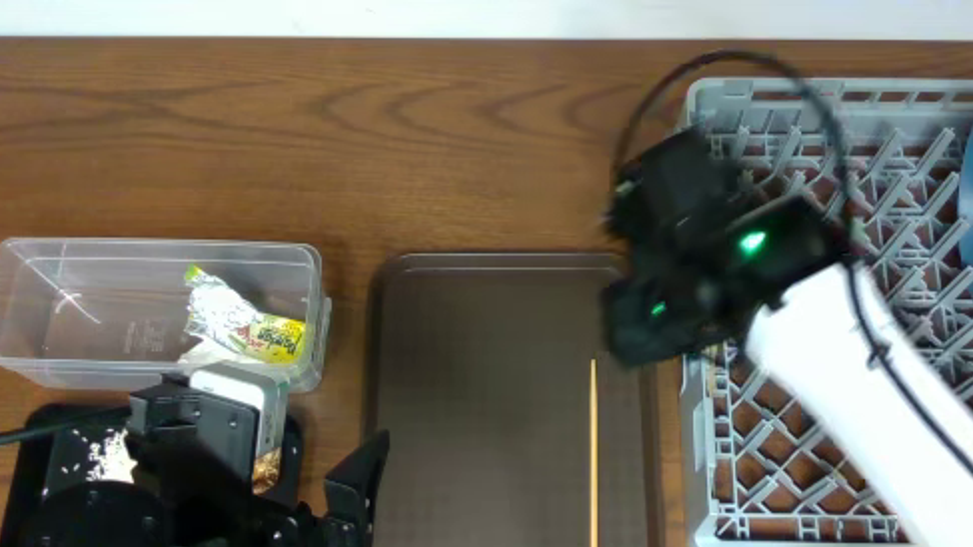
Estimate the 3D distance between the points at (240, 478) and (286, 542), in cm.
4.3
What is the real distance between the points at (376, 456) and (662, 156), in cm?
25.6
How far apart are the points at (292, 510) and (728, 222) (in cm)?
31.6
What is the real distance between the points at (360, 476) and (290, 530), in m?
0.046
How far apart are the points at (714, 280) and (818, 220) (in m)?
0.068
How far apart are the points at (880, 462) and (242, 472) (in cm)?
33.4
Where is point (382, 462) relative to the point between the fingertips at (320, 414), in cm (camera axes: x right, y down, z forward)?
4.1, 2.7, -2.2
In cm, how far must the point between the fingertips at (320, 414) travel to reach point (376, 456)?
6.1
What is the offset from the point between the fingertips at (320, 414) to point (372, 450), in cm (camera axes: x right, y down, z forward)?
3.9, 1.8, -4.4
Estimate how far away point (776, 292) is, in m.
0.497
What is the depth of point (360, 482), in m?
0.482
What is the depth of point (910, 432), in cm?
45.5
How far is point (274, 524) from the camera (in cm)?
46.9
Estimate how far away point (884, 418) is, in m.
0.461
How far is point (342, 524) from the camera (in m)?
0.484
